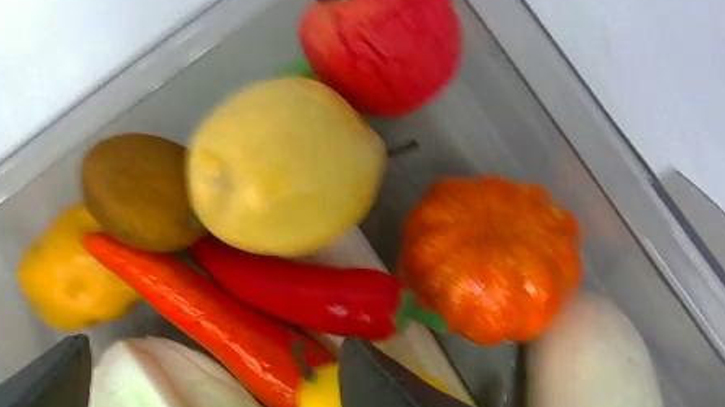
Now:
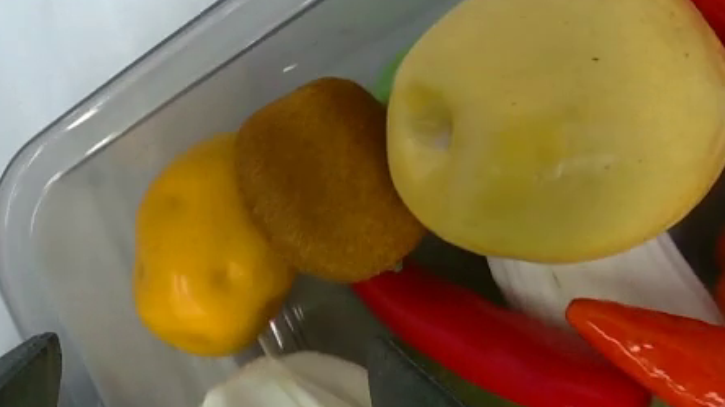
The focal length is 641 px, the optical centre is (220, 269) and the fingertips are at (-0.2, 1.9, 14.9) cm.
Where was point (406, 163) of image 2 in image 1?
[200, 197]
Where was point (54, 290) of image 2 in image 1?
out of view
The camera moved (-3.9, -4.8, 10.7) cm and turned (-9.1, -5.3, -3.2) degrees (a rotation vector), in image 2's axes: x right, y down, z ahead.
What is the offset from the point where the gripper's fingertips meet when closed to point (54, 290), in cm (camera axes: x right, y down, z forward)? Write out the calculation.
Match in image 1: out of view, so can't triangulate
Depth by eye ≈ 23.2 cm
Right of the camera = (x − centre x) × depth ÷ focal length = (54 − 220) × 23.2 ÷ 641 = -6.0 cm
Down from the camera = (y − centre y) × depth ÷ focal length = (290 − 269) × 23.2 ÷ 641 = 0.8 cm
From the fingertips = (right, down, depth) − fingertips = (-6.0, 0.8, 23.2) − (-0.2, 1.9, 14.9) = (-5.8, -1.1, 8.3) cm
Is that point where the fingertips would close? no
